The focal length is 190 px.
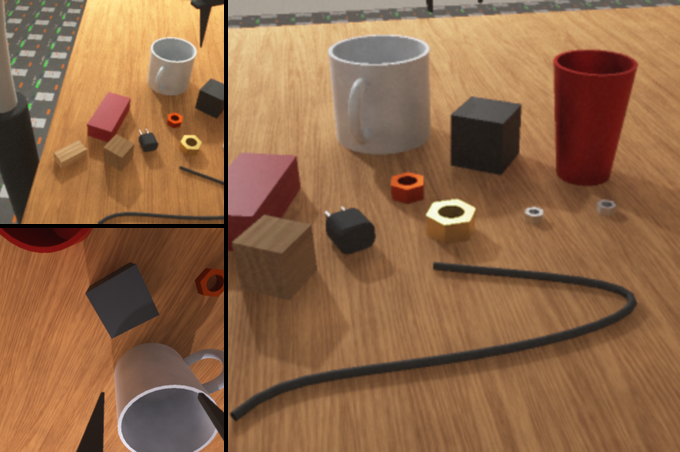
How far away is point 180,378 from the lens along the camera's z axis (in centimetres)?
17.0

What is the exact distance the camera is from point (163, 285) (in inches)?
8.30

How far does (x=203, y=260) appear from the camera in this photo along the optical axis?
202mm

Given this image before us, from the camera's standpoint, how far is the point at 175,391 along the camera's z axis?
10.26 inches

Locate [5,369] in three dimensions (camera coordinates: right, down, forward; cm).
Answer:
(-14.0, 3.9, 24.6)

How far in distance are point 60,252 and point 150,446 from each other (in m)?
0.22

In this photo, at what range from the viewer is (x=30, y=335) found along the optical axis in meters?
0.23

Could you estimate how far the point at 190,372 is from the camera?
0.19 meters

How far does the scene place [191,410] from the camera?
22.1 cm

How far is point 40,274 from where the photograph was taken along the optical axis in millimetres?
202

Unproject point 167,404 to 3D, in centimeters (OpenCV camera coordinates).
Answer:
(7.1, 8.4, 25.6)

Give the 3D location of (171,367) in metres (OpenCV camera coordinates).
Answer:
(0.055, 0.026, 0.186)

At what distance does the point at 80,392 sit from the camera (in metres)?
0.26
